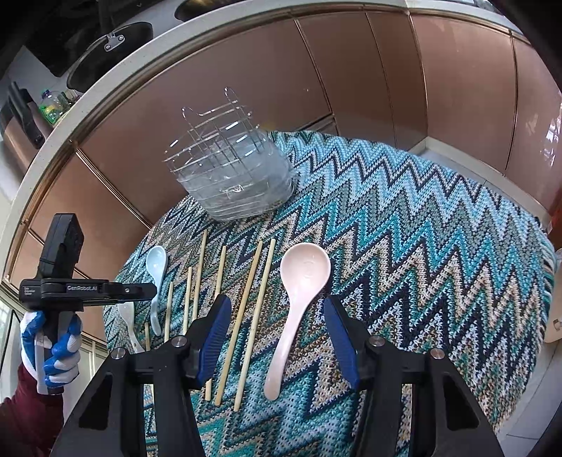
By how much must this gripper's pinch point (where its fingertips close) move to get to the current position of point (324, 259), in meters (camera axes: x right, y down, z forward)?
(0.042, -0.023, 0.065)

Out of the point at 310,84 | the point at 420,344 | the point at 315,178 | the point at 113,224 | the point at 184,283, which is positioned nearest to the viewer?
the point at 420,344

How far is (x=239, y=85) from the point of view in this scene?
0.369m

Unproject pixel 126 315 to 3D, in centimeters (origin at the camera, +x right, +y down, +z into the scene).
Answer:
(-25.1, 11.8, 28.3)

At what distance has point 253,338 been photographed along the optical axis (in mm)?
194

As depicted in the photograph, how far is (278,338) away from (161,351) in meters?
0.137

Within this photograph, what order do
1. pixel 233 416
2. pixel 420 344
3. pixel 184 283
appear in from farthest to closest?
pixel 184 283 > pixel 233 416 > pixel 420 344

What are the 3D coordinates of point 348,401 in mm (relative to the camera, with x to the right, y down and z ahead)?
(56, 123, 130)

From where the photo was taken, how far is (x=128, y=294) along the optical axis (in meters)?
0.198

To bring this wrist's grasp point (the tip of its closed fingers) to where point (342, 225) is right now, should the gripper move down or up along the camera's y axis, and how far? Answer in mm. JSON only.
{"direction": "up", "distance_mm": 58}

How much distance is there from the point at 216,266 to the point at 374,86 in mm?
713

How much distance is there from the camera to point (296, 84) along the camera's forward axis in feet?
1.383

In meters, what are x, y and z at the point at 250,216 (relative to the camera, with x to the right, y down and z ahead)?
(-0.038, -0.040, 0.301)

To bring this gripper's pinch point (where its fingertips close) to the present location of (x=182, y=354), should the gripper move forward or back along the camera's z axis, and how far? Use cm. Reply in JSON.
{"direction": "back", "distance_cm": 6.2}

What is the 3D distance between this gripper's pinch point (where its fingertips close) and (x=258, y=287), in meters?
0.105

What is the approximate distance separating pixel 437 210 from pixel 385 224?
0.230ft

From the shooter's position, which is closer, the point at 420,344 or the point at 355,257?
the point at 420,344

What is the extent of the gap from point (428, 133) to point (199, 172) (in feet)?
3.635

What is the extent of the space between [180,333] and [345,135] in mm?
655

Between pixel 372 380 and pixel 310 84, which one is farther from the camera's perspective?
pixel 310 84

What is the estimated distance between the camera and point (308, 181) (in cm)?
30.3

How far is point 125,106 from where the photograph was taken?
0.909ft

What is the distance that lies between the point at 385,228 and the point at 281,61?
448 millimetres

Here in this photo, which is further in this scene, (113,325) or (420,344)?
(113,325)

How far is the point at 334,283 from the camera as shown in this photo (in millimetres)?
199

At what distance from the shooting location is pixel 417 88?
0.583m

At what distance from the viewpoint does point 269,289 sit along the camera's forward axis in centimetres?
22.3
